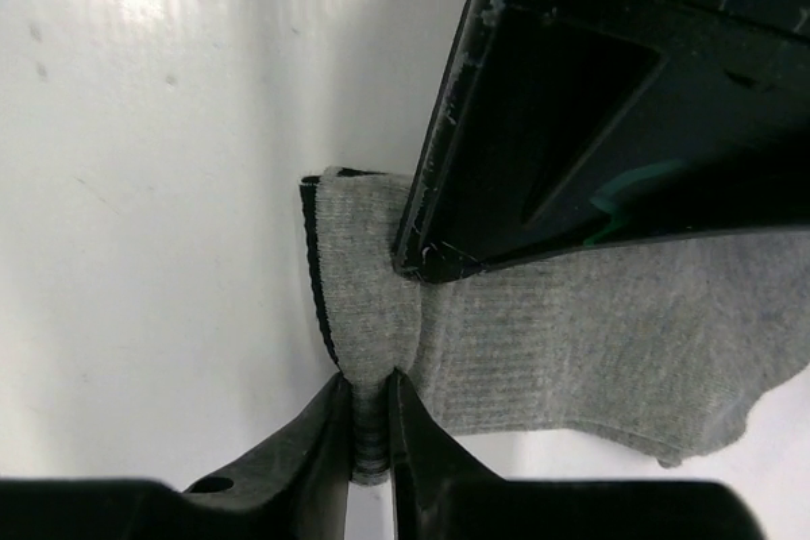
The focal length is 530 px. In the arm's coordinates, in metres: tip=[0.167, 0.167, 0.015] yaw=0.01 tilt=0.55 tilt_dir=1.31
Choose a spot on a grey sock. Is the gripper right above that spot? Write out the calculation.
Grey sock: pixel (645, 347)
Where the gripper would land: (370, 384)
Offset right in the picture ≈ 0.085 m
Offset up in the picture ≈ 0.005 m
Picture right, in the arm's axes = (cos(yaw), sin(yaw)) = (cos(0.01), sin(0.01)) = (1.000, 0.010)
Picture up, in the arm's axes = (-sin(yaw), cos(yaw)) = (-0.010, 1.000)
Move = offset right · picture right + offset up · picture up = 0.085 · (1.000, 0.010) + 0.005 · (-0.010, 1.000) = (0.085, 0.006) m
Goal = tip + move = (0.167, 0.167) + (0.085, 0.006) = (0.252, 0.173) m
Length of the move = √(0.085² + 0.006²) = 0.085 m
Lined up (within 0.02 m)? 0.085 ≥ 0.02, so no
